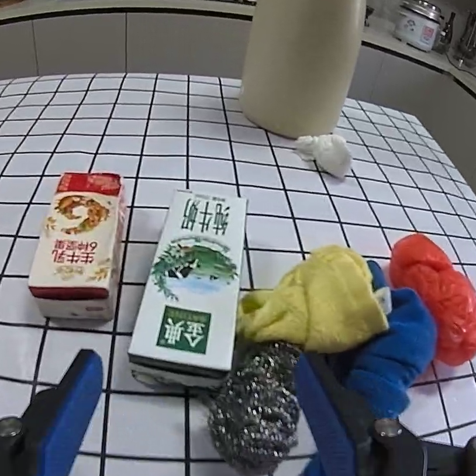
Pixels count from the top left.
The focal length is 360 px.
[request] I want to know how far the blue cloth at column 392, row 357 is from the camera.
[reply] 0.173 meters
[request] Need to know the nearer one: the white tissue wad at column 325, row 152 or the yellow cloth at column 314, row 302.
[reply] the yellow cloth
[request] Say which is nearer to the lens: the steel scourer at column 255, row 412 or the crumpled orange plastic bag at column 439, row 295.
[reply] the steel scourer
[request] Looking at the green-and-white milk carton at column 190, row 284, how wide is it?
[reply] 0.053 meters
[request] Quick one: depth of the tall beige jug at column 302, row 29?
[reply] 0.293 meters
